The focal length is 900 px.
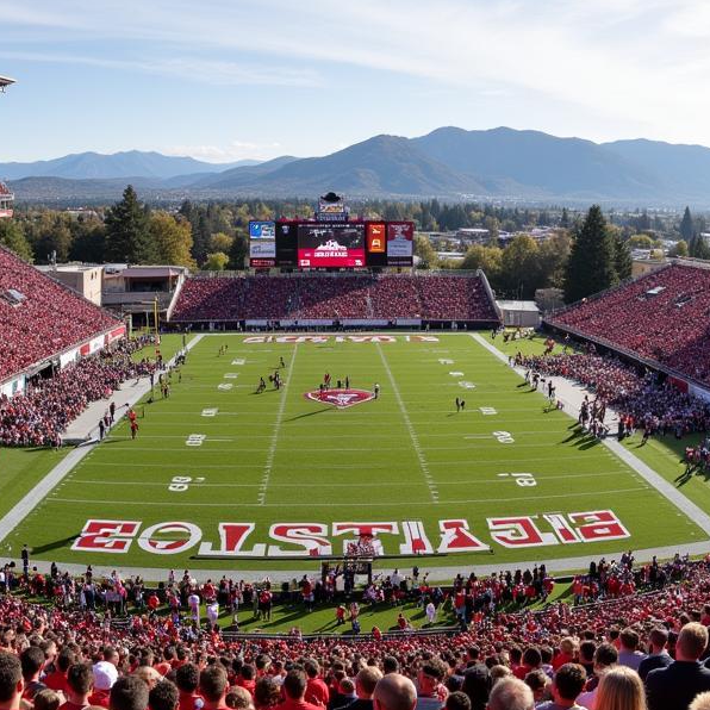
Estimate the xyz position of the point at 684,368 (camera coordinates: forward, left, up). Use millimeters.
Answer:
(45059, -16319, -691)

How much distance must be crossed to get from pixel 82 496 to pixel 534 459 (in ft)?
53.0

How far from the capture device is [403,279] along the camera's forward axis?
75.5 m

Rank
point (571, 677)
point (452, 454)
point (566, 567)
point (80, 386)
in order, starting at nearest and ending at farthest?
point (571, 677), point (566, 567), point (452, 454), point (80, 386)

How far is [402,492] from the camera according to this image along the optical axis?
97.3 ft

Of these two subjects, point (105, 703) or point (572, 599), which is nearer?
point (105, 703)

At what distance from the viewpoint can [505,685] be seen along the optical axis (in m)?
4.56

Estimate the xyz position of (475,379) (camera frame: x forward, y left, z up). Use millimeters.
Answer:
(48622, -6492, -1324)

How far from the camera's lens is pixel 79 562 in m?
23.7

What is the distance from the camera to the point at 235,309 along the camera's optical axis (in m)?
70.3

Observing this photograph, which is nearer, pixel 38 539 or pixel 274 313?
pixel 38 539

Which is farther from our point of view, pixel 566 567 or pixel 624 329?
pixel 624 329

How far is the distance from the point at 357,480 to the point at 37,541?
10.8m

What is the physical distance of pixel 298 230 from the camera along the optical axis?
233 feet

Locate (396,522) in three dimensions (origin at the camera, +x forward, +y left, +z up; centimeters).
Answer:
(2695, -123, -503)

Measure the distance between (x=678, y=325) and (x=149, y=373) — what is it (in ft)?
98.8

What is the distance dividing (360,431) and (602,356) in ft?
75.4

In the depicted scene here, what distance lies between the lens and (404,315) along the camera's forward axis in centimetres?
7001

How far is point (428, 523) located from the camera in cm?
2687

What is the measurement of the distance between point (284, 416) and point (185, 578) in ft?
61.2

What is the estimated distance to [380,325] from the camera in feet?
227

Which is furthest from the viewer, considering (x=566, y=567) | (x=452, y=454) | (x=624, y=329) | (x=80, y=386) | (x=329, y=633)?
(x=624, y=329)

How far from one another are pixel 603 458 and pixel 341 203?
161ft
